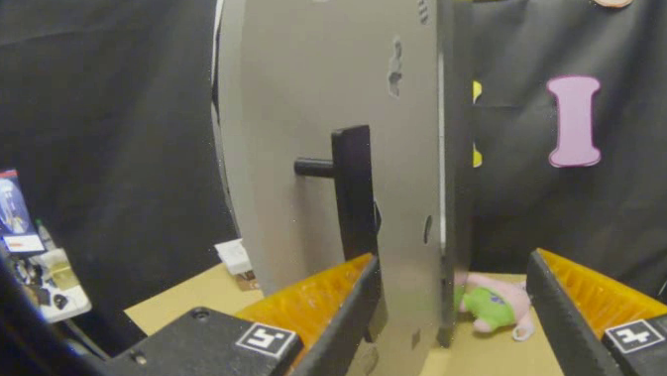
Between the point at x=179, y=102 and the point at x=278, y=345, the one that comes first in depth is the point at x=278, y=345.
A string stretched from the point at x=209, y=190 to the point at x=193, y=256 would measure 1.2 ft.
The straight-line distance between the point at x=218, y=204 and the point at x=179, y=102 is 1.7 ft.
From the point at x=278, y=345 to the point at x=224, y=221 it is 4.8 ft.
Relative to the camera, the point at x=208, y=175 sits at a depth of 4.6 ft.
